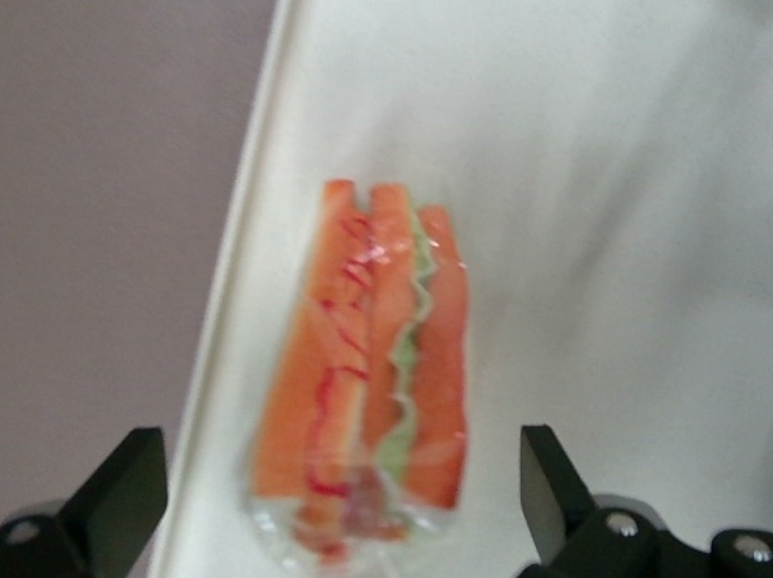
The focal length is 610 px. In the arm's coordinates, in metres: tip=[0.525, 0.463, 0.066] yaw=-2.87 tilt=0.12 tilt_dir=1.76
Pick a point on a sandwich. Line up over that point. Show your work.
Sandwich: pixel (372, 365)
Where the gripper would land: (348, 432)
Error right in the picture ≈ 0.007 m
Error up in the picture ≈ 0.020 m
Picture right, in the arm's axes = (cos(yaw), sin(yaw)) = (cos(-2.87), sin(-2.87)) = (-0.963, -0.268)
Picture up, in the arm's axes = (-sin(yaw), cos(yaw)) = (0.268, -0.963)
Move = error right * picture right + error up * picture up = 0.007 * (-0.963, -0.268) + 0.020 * (0.268, -0.963) = (-0.001, -0.021) m
Goal = tip + move = (0.525, 0.463) + (-0.001, -0.021) = (0.524, 0.442) m
Length of the move = sqrt((-0.001)^2 + (-0.021)^2) = 0.021 m
Lined up before the move (within 0.02 m)? 0.021 >= 0.02, so no
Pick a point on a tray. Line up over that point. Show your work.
Tray: pixel (631, 162)
Where the gripper would land: (348, 432)
Error right in the picture ≈ 0.096 m
Error up in the picture ≈ 0.057 m
Picture right, in the arm's axes = (cos(yaw), sin(yaw)) = (cos(-2.87), sin(-2.87)) = (-0.963, -0.268)
Picture up, in the arm's axes = (-sin(yaw), cos(yaw)) = (0.268, -0.963)
Move = error right * picture right + error up * picture up = 0.096 * (-0.963, -0.268) + 0.057 * (0.268, -0.963) = (-0.077, -0.081) m
Goal = tip + move = (0.525, 0.463) + (-0.077, -0.081) = (0.448, 0.382) m
Length of the move = sqrt((-0.077)^2 + (-0.081)^2) = 0.112 m
Lined up before the move (within 0.02 m)? 0.112 >= 0.02, so no
